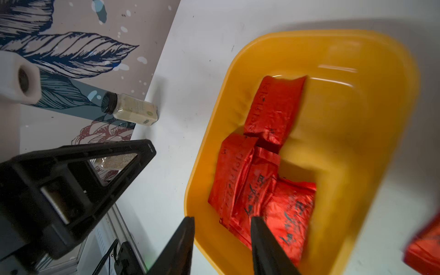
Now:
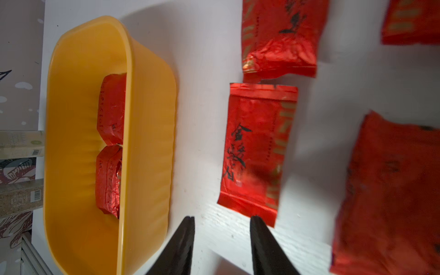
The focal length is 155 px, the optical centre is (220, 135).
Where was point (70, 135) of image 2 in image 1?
[221, 125]
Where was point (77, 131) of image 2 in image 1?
[226, 122]
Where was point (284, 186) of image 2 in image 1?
out of view
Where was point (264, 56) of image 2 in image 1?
out of view
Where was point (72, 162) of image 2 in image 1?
[214, 150]
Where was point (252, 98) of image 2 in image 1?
out of view
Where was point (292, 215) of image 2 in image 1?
out of view
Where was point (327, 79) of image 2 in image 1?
out of view
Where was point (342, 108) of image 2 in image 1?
out of view
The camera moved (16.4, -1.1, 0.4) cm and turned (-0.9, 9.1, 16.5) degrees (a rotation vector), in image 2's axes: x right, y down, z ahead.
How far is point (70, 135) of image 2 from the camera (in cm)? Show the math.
Match in image 1: (221, 125)
Lens distortion: small
With the camera's turn undone = (221, 125) rotated by (0.9, -9.1, -16.5) degrees = (193, 126)
Parallax in x = 193 - 70 = 123 px
Pixels from centre = 193 - 220 = -27 px
Depth = (focal length * move right - pixels from centre * move ahead) / parallax = (155 * 16.4 - (-27) * 0.4) / 123 = (2542 - (-10.8)) / 123 = 2552.8 / 123 = 20.8 cm
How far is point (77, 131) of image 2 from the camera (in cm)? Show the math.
Match in image 1: (226, 122)
Lens distortion: small
With the camera's turn undone = (226, 122) rotated by (0.9, -9.1, -16.5) degrees = (197, 122)
Parallax in x = 197 - 77 = 120 px
Pixels from centre = 197 - 220 = -23 px
Depth = (focal length * move right - pixels from centre * move ahead) / parallax = (155 * 16.4 - (-23) * 0.4) / 120 = (2542 - (-9.2)) / 120 = 2551.2 / 120 = 21.3 cm
